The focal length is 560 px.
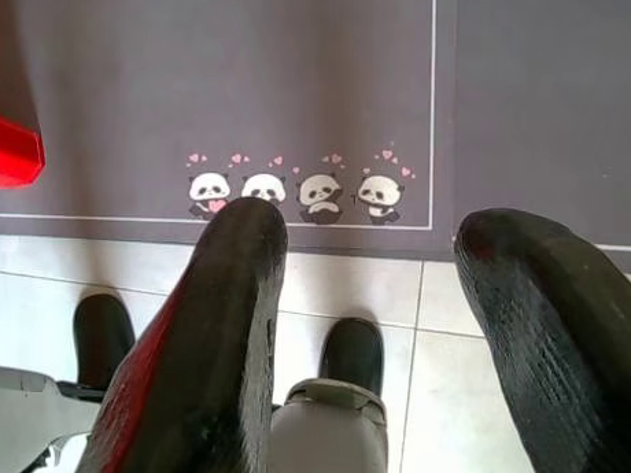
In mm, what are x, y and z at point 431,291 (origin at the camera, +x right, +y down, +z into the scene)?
(131, 61, 637)

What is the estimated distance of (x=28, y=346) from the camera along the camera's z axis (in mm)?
692

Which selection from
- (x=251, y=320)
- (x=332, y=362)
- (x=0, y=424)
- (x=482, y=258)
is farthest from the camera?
(x=332, y=362)

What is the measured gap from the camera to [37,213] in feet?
2.249

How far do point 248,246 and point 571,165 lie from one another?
2.021 feet

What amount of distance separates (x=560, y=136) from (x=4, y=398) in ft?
1.927

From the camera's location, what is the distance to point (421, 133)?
630mm

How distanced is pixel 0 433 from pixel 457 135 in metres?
0.515

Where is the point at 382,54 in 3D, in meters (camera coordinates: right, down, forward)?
(0.077, -0.212, 0.634)

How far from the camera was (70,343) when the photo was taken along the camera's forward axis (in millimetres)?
685

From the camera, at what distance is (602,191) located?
0.612 m

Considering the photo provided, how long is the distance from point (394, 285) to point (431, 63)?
0.258 m

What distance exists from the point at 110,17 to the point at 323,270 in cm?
41.0

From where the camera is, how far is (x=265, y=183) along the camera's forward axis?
0.650 m

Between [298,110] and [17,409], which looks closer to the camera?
[17,409]

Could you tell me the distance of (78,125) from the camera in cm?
67.7

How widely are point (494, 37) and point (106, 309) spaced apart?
554 mm

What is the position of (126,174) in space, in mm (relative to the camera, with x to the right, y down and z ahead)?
(-230, -76, 670)

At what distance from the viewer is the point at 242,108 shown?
0.652 m

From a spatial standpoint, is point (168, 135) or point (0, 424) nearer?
point (0, 424)

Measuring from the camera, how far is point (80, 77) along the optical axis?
67.7 cm

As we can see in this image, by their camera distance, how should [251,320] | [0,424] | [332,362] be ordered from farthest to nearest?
[332,362]
[0,424]
[251,320]

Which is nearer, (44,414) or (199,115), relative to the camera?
(44,414)
